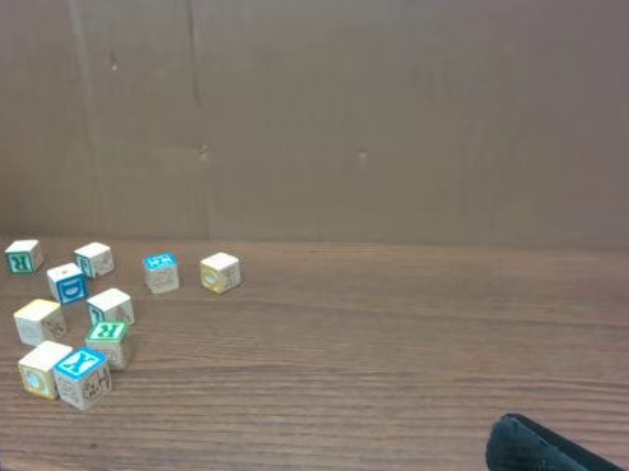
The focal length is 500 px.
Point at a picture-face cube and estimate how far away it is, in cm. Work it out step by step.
Pixel: (84, 383)
Opposite edges: (59, 395), (106, 361)
Apparent size = sqrt((106 - 59)^2 + (395 - 361)^2) = 58 px
Actual size ≈ 4.4 cm
Depth = focal length * actual size / apparent size = 500 * 4.4 / 58 = 37.9 cm
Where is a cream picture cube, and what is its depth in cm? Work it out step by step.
Pixel: (40, 321)
Opposite edges: (17, 328), (62, 315)
Apparent size = sqrt((62 - 17)^2 + (328 - 315)^2) = 47 px
Actual size ≈ 4.0 cm
Depth = focal length * actual size / apparent size = 500 * 4.0 / 47 = 42.6 cm
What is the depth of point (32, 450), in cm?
33.8
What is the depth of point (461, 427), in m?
0.341
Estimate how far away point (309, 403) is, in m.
0.368
